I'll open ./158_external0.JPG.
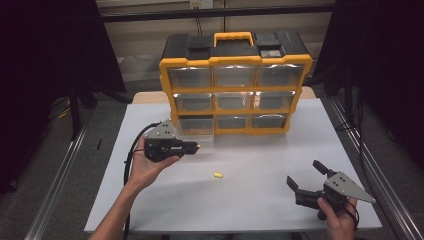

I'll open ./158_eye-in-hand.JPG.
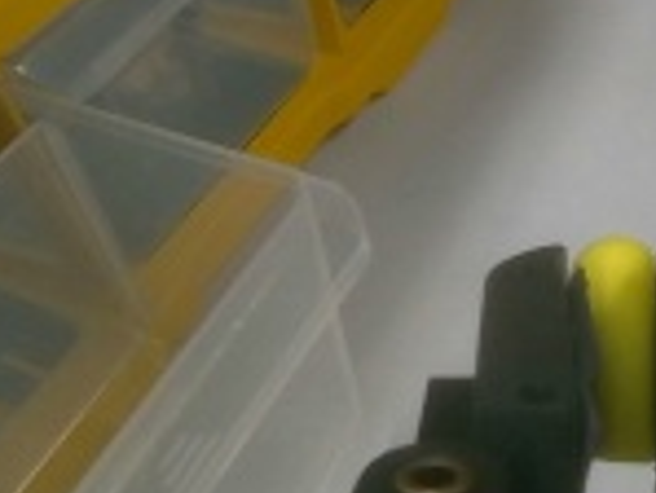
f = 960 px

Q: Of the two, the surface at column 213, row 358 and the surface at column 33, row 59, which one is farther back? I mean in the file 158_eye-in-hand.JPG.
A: The surface at column 33, row 59
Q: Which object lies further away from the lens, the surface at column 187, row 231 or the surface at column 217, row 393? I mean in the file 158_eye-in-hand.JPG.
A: The surface at column 187, row 231
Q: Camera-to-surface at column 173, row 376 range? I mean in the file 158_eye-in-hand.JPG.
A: Approx. 16.1 centimeters
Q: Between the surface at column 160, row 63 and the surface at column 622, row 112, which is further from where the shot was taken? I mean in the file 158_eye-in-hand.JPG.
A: The surface at column 622, row 112
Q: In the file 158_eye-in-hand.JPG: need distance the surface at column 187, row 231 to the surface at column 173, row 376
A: Approx. 6.8 centimeters
